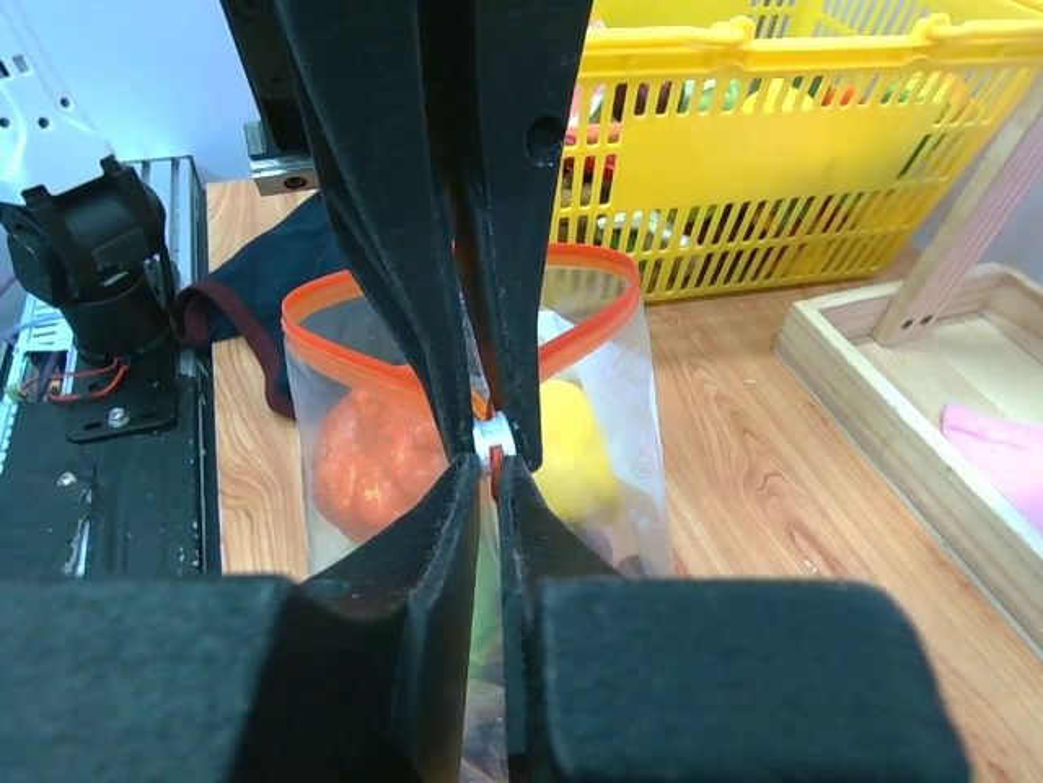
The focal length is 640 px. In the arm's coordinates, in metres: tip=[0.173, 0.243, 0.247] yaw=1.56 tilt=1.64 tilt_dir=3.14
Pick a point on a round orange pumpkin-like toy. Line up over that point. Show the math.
Round orange pumpkin-like toy: pixel (378, 457)
Where the gripper would land: (460, 753)
Error right in the picture ≈ -0.037 m
Error up in the picture ≈ 0.047 m
Picture right, in the arm's axes = (cos(yaw), sin(yaw)) = (cos(1.56), sin(1.56)) = (0.011, 1.000)
Picture up, in the arm's axes = (-sin(yaw), cos(yaw)) = (-1.000, 0.011)
Move = error right · picture right + error up · picture up = -0.037 · (0.011, 1.000) + 0.047 · (-1.000, 0.011) = (-0.047, -0.036) m
New position = tip + move = (0.173, 0.243) + (-0.047, -0.036) = (0.126, 0.207) m
Length of the move = √((-0.047)² + (-0.036)²) = 0.059 m
Lined up before the move (within 0.02 m)? 0.059 ≥ 0.02, so no
